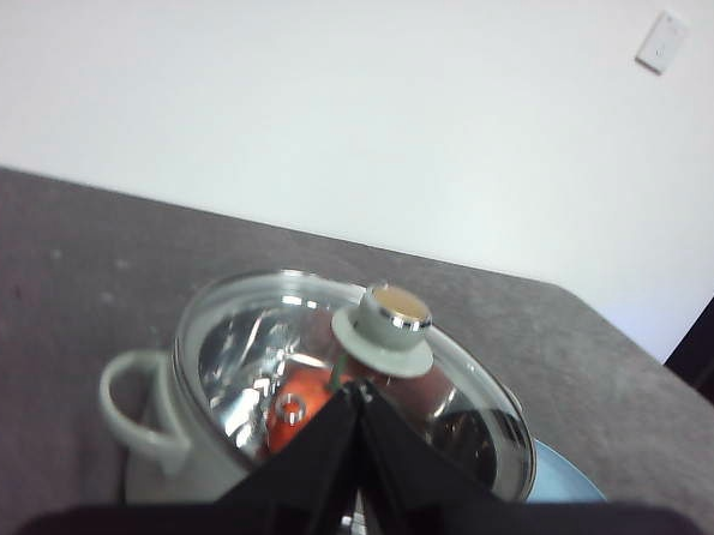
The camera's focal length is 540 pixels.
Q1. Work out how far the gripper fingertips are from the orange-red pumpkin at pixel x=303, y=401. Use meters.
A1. 0.246m

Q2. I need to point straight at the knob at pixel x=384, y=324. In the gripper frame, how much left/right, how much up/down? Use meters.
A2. Right 0.016m, then down 0.059m

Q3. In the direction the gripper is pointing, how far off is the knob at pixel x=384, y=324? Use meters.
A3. 0.176m

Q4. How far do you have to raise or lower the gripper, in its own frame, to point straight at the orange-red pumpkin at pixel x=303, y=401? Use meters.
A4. Down 0.130m

